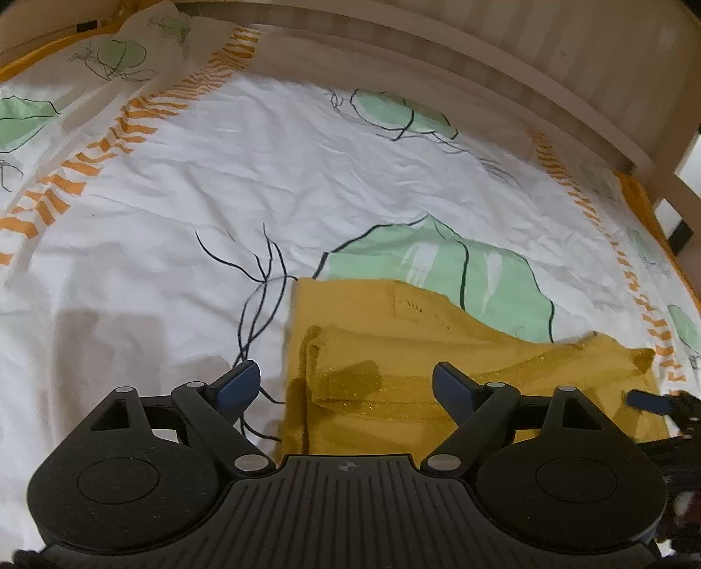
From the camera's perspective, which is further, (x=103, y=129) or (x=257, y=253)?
(x=103, y=129)

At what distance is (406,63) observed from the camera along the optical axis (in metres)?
0.714

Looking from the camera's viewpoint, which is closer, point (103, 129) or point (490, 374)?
point (490, 374)

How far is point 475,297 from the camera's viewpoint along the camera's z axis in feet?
0.894

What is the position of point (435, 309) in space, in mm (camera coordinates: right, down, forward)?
(69, 12, 249)

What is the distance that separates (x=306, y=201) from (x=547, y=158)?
2.256 ft

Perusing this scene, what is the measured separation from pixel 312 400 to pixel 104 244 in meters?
0.198

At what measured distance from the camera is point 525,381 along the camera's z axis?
217mm

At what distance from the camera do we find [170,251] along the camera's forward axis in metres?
0.219

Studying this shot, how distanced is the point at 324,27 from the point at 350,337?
92.2 centimetres

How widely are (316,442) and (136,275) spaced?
0.164 m

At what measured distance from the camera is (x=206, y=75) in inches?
19.25

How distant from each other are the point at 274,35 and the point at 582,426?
3.012 feet

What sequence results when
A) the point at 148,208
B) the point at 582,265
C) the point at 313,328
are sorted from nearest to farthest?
the point at 313,328 < the point at 148,208 < the point at 582,265

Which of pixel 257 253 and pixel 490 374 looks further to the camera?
pixel 257 253

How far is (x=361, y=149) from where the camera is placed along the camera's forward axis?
0.411 meters

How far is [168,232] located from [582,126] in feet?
3.836

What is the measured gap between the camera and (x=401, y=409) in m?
0.181

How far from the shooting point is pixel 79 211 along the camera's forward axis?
0.215 meters

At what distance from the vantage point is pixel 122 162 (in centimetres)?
26.9

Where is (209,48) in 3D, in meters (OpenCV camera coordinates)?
(-0.318, -0.572, 0.554)

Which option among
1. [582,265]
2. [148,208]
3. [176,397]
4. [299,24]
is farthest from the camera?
[299,24]

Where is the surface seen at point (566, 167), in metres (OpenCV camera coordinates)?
(0.570, -0.328, 0.661)
